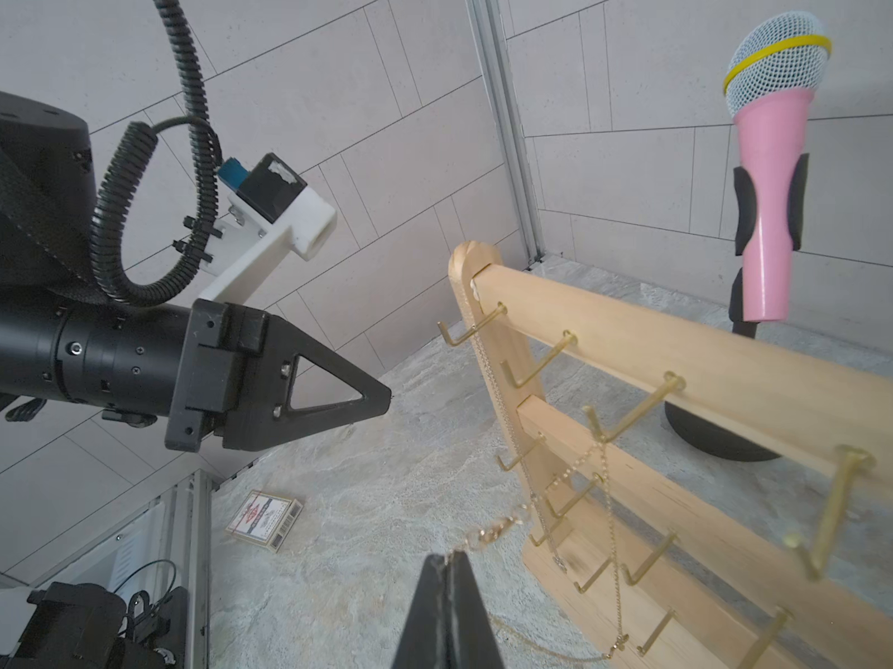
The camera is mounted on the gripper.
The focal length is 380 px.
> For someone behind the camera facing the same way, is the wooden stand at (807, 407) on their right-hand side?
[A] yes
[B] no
A
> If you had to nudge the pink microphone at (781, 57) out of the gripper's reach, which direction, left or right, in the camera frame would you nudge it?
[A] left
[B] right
B
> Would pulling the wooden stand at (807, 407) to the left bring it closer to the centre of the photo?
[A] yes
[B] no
A
